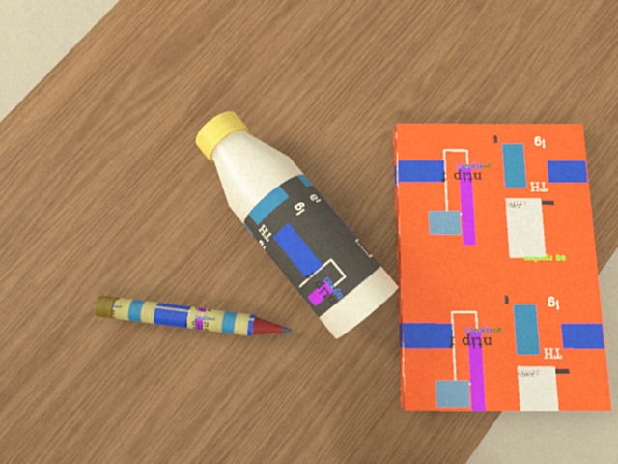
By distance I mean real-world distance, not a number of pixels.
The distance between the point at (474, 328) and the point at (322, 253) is 10 cm.
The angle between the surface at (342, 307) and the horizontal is 28°.
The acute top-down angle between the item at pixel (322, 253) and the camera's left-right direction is 51°.
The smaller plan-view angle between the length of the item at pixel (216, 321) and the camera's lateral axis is 7°.
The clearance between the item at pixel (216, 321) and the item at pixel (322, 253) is 2 cm.
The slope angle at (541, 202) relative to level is 0°.
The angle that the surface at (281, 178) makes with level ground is 22°.
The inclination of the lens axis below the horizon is 80°.
